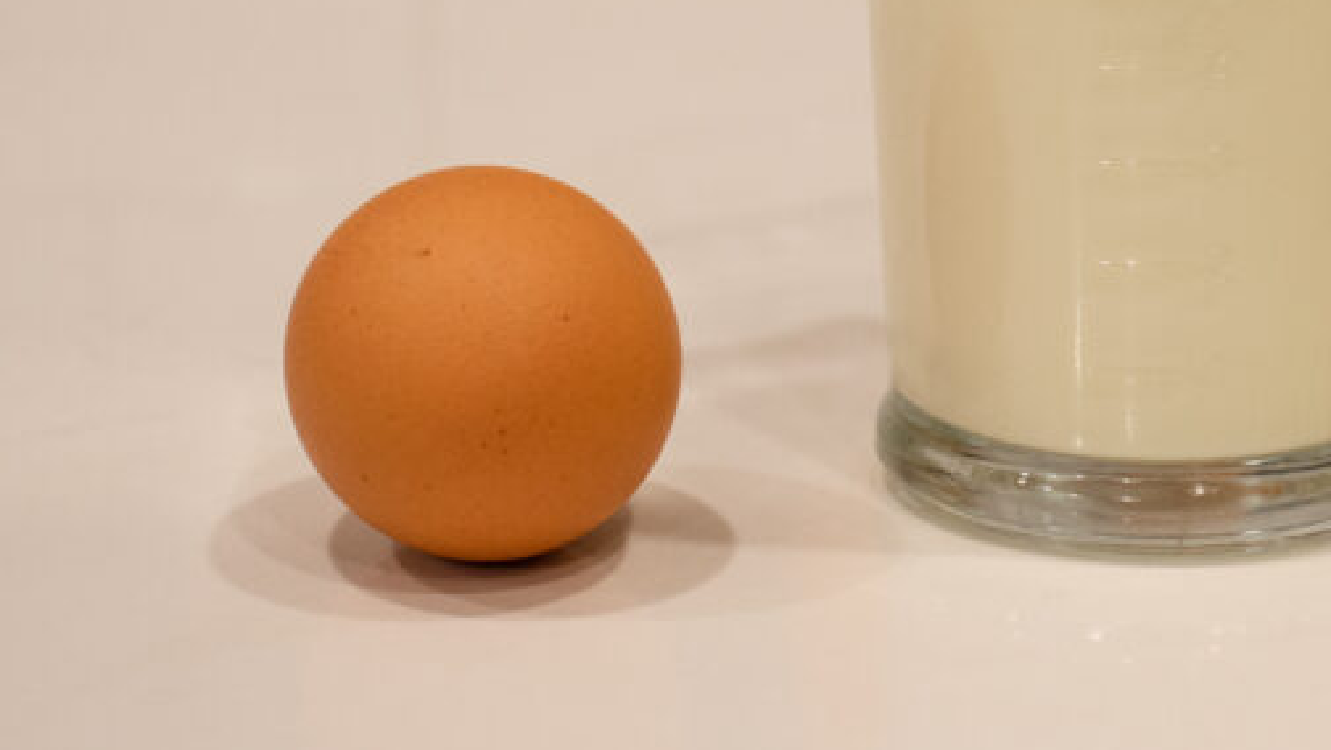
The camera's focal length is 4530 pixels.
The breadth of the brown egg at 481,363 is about 4.1 centimeters.
